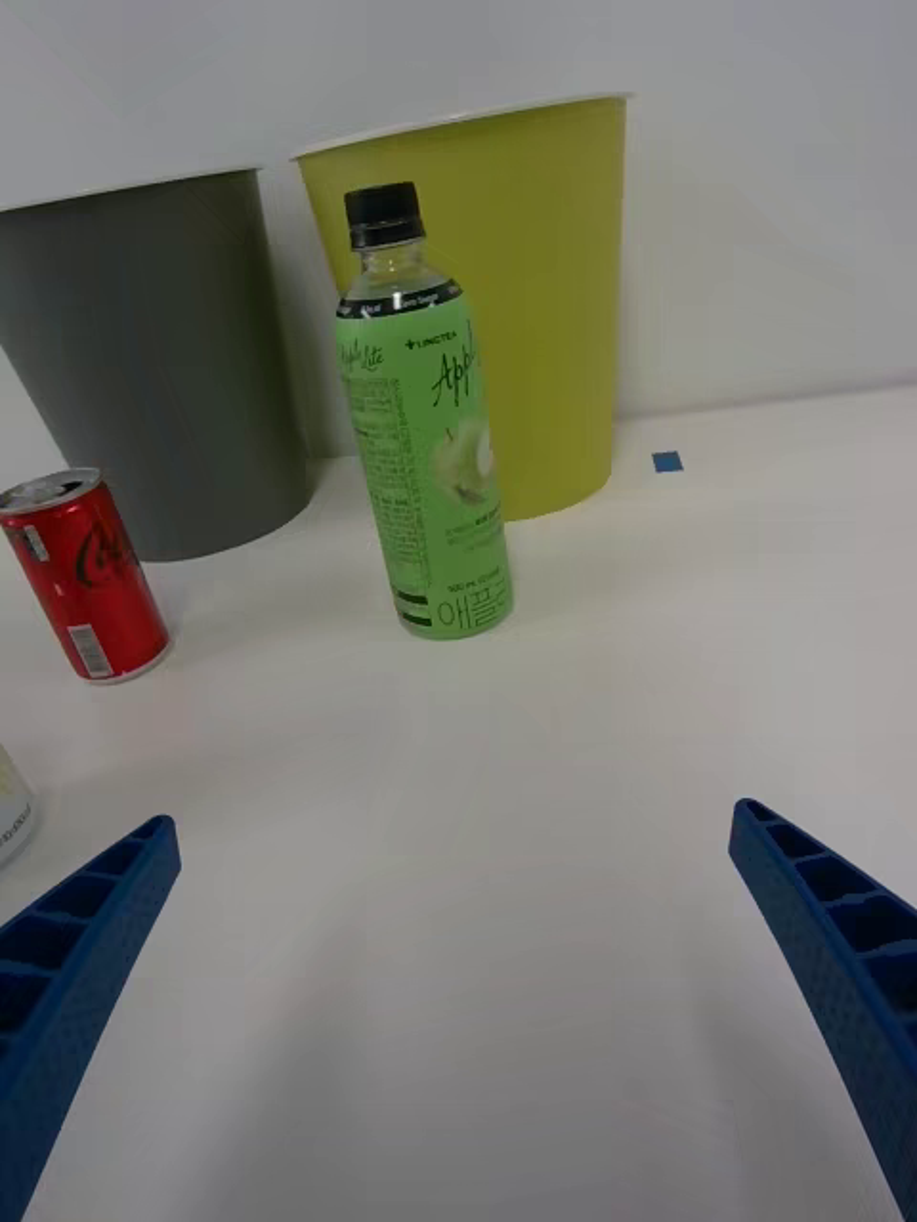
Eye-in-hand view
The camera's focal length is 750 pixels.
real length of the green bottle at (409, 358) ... 204 millimeters.
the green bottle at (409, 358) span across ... 59 millimeters.
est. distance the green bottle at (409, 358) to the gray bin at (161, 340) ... 221 millimeters.
